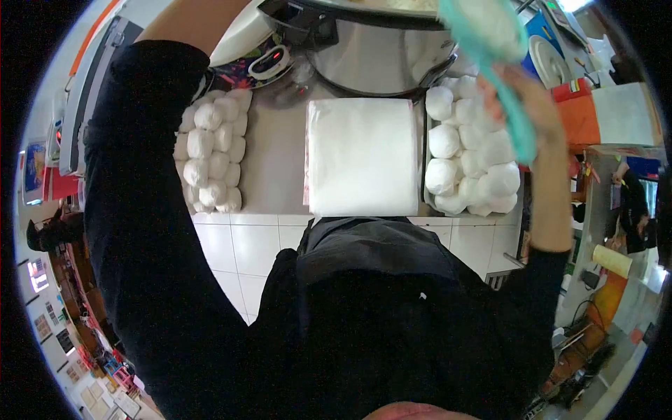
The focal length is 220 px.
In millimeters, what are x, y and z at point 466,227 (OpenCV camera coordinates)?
(857, 76, 1340)

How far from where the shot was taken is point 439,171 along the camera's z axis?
44.4cm

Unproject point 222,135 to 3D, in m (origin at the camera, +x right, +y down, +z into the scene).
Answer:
(-0.292, -0.193, 0.429)

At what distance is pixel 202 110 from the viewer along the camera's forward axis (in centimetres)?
38.6

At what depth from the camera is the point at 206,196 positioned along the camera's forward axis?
46.3 centimetres

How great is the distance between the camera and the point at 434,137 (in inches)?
17.82

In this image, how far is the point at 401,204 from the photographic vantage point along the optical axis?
0.513 m

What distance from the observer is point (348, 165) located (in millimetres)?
511

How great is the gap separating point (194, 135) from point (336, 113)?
0.359 meters

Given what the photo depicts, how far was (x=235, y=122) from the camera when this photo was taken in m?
0.454

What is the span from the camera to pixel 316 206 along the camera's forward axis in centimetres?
53.0

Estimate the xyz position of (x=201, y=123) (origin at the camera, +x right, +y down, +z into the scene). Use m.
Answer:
(-0.347, -0.225, 0.402)

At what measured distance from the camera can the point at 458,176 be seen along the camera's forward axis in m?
0.450
